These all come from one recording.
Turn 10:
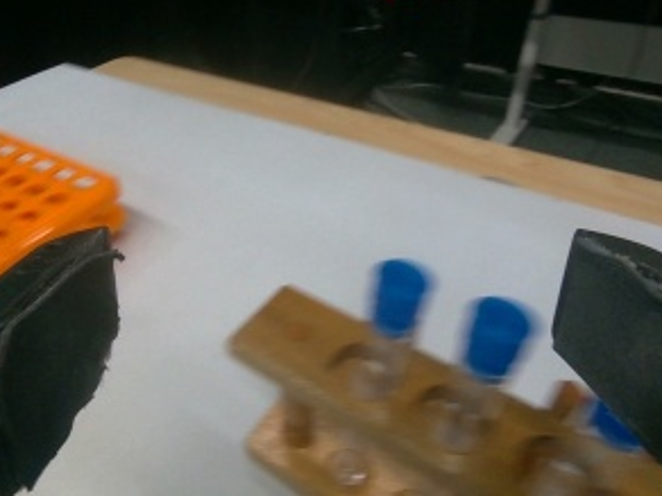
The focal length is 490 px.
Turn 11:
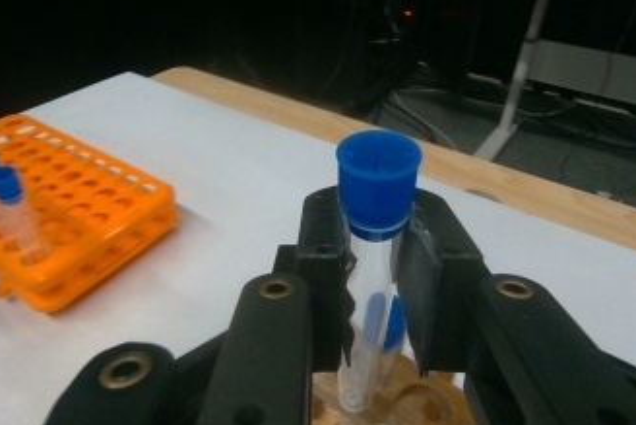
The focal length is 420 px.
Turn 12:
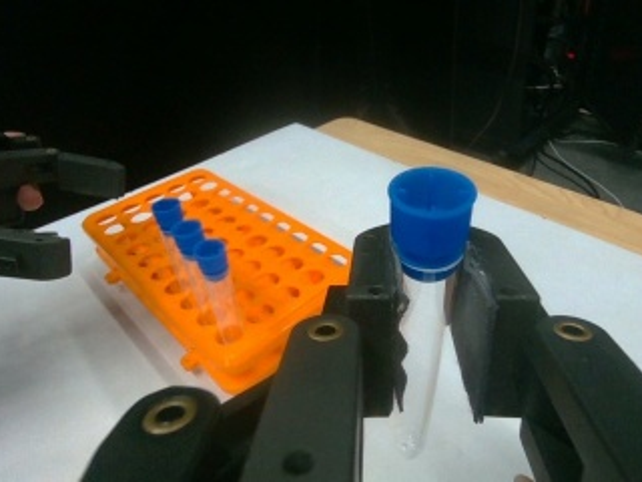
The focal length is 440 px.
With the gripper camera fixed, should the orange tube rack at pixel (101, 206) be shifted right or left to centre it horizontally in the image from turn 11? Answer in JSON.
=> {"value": "right"}
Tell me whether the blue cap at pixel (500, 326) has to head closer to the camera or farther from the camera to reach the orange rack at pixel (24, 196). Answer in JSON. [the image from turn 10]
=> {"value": "farther"}
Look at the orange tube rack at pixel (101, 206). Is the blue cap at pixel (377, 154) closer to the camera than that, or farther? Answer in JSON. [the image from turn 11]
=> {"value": "closer"}
